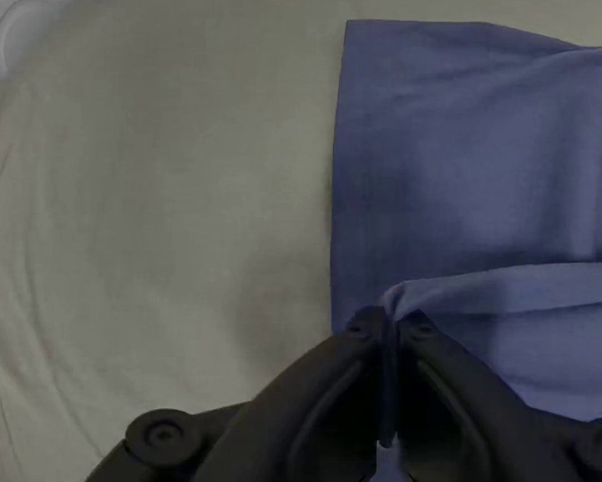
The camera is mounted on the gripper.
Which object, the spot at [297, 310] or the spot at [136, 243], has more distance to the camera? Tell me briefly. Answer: The spot at [136, 243] sits farther back.
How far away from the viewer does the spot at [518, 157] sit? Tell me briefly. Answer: Estimated at 0.135 meters.
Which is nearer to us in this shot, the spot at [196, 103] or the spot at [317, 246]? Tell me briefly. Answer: Should be the spot at [317, 246].
